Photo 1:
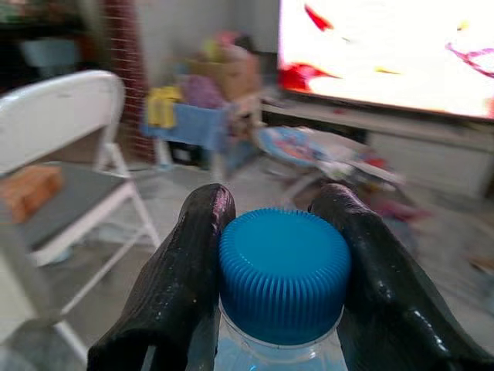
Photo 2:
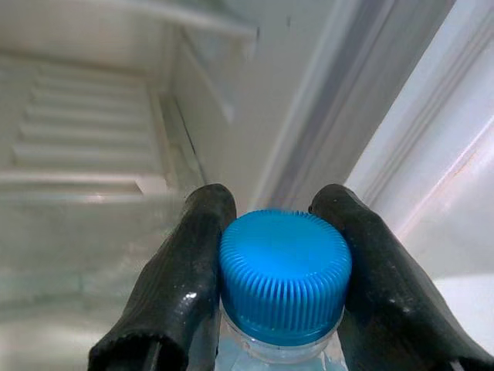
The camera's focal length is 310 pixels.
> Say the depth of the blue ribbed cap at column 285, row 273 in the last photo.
0.063 metres or so.
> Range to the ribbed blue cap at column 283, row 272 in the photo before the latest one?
It's about 0.064 metres away.
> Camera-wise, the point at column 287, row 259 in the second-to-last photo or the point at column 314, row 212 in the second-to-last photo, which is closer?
The point at column 287, row 259 in the second-to-last photo, it seems.
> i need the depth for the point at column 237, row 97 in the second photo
Approximately 0.262 metres.
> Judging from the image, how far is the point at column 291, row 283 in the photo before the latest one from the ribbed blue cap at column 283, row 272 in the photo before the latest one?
Around 0.003 metres, point to point.
